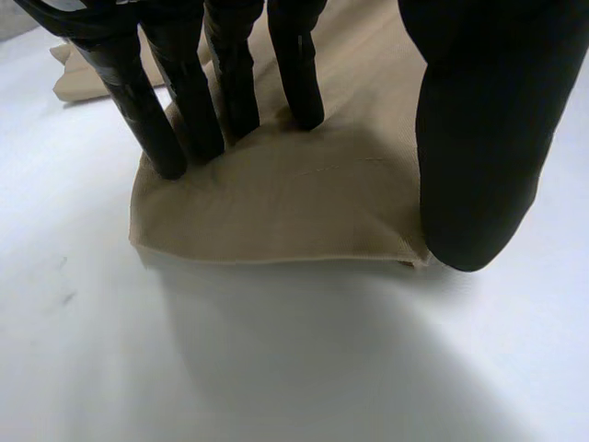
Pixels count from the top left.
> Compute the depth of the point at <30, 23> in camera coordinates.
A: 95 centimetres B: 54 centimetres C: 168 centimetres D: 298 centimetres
B
